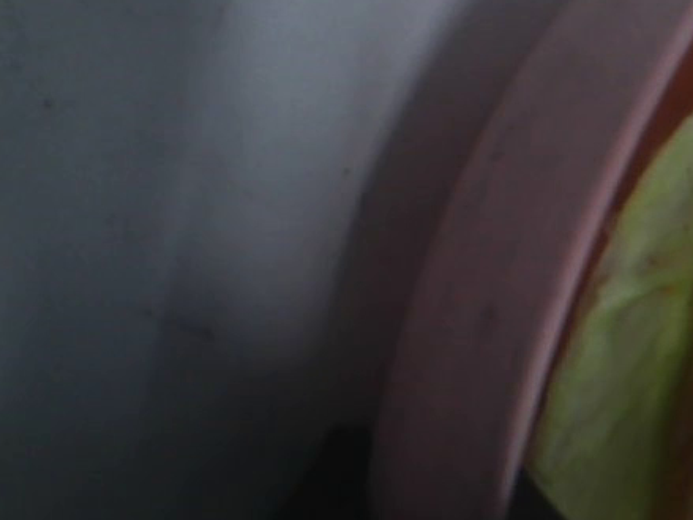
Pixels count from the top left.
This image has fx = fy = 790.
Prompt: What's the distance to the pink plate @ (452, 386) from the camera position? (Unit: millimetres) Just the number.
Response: 80

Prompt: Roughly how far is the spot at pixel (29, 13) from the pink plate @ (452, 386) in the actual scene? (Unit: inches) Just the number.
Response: 2.3

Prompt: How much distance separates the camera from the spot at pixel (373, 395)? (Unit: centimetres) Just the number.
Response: 12.5

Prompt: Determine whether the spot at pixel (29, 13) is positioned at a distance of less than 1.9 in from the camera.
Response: no

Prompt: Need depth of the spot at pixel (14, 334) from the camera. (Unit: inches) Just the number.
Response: 3.6

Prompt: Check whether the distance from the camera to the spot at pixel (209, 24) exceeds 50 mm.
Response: yes

